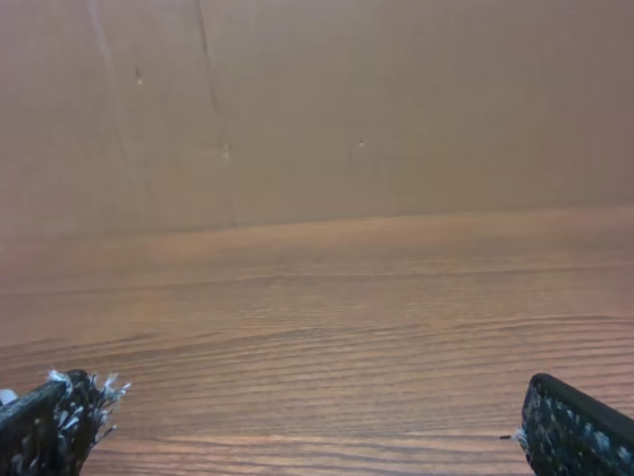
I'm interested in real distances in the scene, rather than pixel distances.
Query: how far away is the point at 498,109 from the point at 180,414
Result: approximately 518 mm
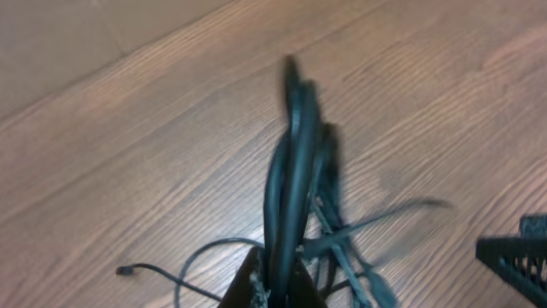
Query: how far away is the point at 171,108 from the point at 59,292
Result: approximately 292 mm
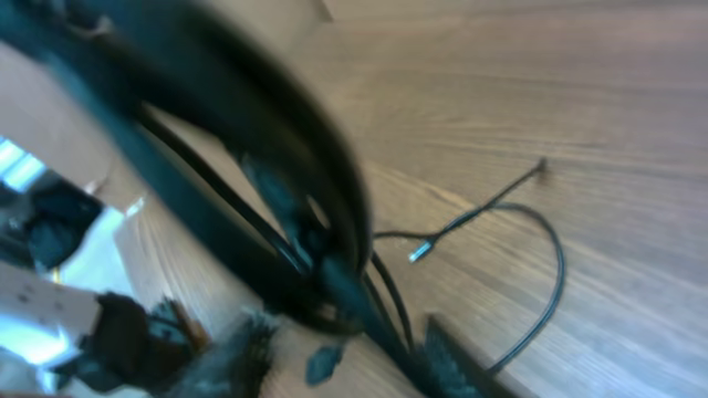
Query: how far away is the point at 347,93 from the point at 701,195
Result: approximately 562 mm
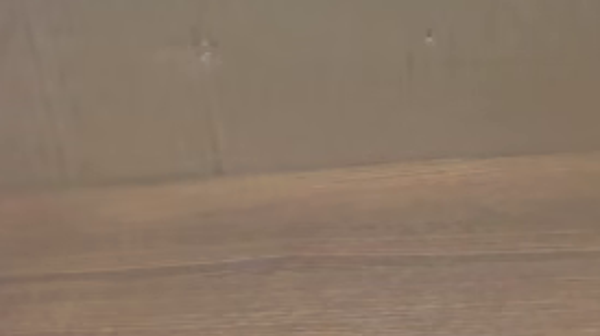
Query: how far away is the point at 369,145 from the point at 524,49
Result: approximately 157 mm
